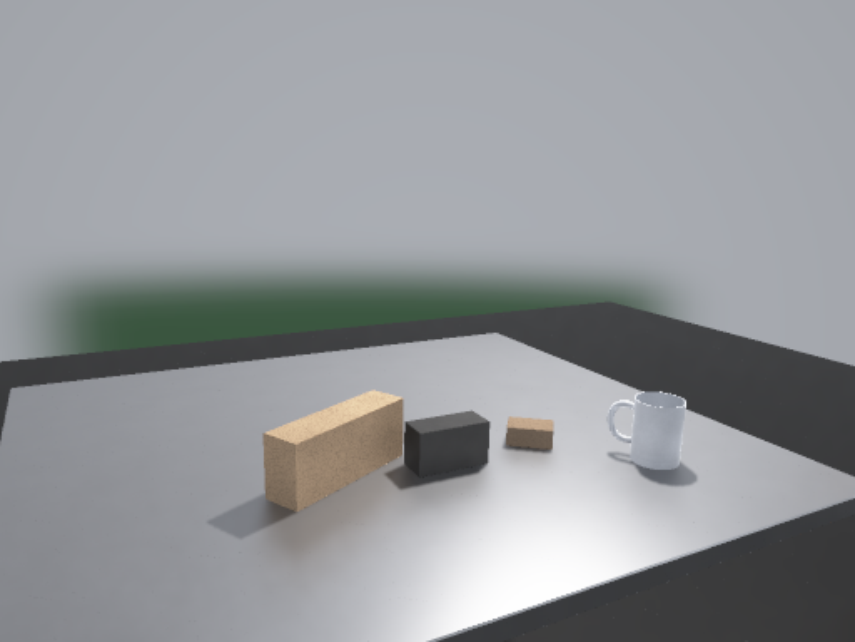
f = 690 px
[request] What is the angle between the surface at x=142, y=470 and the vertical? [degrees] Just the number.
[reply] 90
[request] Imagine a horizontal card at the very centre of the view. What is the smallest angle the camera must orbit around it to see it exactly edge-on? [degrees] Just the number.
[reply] 13
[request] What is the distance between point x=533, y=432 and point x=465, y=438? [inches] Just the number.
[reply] 5.4
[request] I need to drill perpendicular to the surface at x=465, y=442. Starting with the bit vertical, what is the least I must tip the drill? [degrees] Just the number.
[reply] 90
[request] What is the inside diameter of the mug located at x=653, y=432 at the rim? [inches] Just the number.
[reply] 2.8
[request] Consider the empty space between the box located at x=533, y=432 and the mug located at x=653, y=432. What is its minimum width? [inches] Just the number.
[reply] 3.3
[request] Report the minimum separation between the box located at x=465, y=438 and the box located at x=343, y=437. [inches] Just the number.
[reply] 0.8
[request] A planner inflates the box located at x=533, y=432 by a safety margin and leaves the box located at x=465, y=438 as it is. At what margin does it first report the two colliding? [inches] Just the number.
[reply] 2.4
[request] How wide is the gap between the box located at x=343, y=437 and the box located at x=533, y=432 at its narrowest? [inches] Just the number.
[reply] 6.6
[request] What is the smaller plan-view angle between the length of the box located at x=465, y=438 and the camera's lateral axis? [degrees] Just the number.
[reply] 27
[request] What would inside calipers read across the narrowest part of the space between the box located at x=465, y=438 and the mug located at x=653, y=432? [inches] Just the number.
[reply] 7.8
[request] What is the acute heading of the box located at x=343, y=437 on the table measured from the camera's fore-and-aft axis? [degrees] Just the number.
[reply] 35
